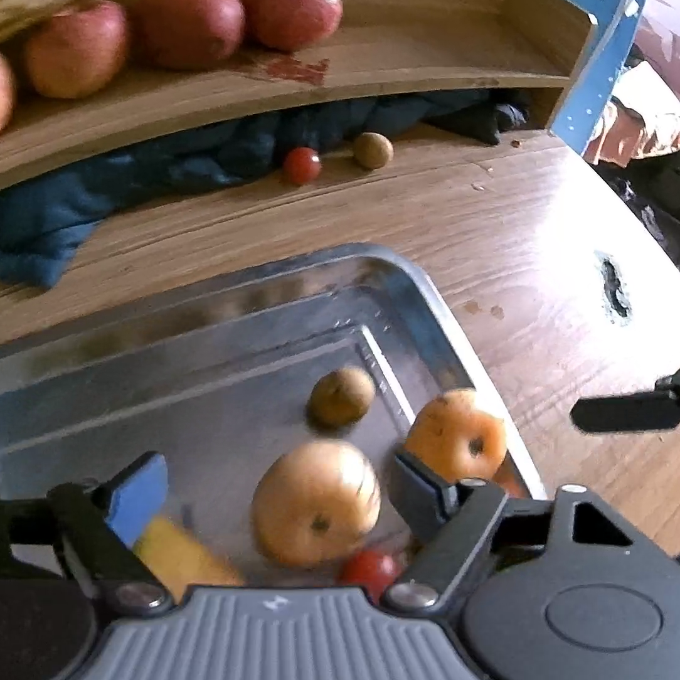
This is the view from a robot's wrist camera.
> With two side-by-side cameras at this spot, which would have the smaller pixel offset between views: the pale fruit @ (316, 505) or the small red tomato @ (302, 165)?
the small red tomato
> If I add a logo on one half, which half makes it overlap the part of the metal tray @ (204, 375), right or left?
left
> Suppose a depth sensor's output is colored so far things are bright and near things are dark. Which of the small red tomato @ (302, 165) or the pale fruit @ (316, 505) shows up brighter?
the small red tomato
